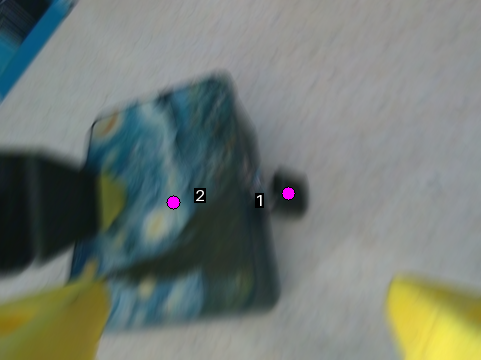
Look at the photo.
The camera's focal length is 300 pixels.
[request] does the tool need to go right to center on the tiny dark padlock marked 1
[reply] Yes
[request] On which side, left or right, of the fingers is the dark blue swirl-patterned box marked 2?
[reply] left
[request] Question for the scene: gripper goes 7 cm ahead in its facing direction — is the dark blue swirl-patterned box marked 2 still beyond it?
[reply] Yes
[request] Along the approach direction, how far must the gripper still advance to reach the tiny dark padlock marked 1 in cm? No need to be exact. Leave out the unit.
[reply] 13
